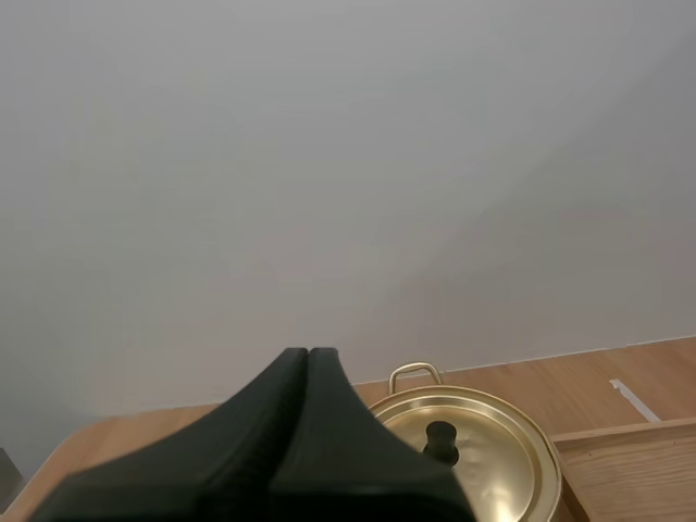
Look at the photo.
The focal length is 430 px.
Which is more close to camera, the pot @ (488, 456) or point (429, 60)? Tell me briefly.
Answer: The pot @ (488, 456) is closer to the camera.
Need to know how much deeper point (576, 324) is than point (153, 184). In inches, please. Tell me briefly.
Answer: Around 3.9 in, I think.
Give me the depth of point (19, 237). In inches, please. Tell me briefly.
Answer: It's 17.4 in away.
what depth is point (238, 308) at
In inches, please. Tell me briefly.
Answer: Around 19.3 in.
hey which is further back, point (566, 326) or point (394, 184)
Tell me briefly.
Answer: Point (566, 326) is farther.
